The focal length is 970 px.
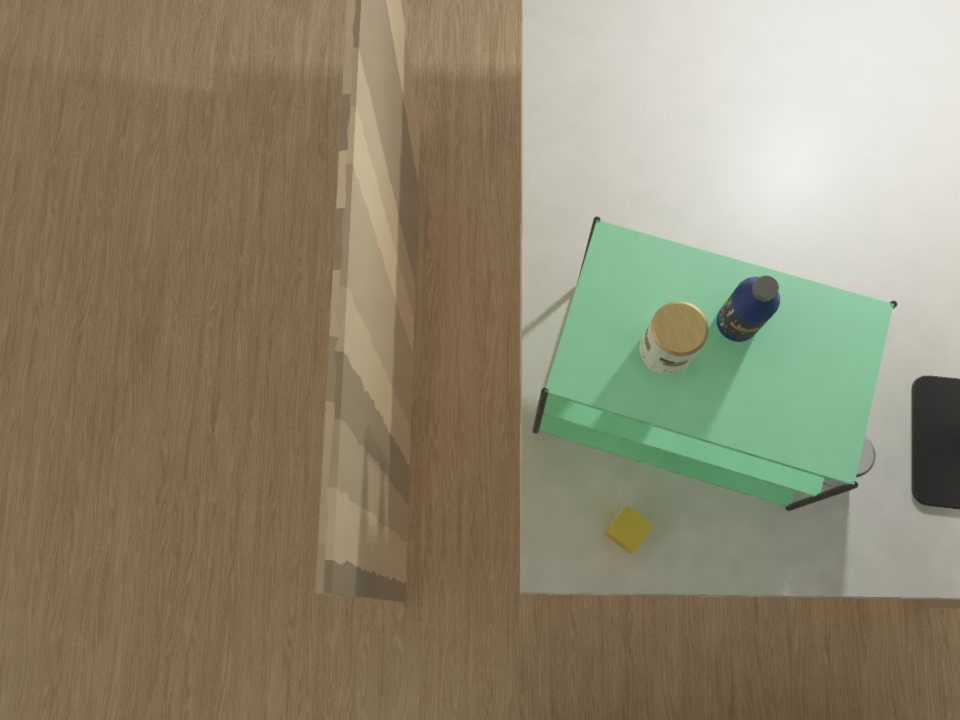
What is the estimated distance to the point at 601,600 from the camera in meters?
2.180

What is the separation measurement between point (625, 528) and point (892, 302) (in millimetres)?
522

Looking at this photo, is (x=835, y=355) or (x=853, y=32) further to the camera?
(x=853, y=32)

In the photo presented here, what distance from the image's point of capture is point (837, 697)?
212.2cm

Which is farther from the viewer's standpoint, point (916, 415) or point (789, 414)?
point (916, 415)

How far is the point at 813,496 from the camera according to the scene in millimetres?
1453

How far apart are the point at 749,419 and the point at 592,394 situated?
216mm

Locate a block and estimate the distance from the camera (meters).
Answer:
[628, 529], 1.537 meters

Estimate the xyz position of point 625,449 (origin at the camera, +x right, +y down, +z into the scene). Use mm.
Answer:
(241, 148, 1608)

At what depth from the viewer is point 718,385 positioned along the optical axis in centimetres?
134.1

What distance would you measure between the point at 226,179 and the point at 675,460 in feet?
4.674

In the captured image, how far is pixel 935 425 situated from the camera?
63.60 inches

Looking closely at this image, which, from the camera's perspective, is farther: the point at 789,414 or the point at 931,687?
the point at 931,687

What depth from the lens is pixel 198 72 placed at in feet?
8.292

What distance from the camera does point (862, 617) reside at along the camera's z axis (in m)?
2.163

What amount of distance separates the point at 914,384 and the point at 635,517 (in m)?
0.535

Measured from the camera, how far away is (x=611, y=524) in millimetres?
1555

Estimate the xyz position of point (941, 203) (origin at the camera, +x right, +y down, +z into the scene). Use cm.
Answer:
(82.0, -27.8, 172.5)
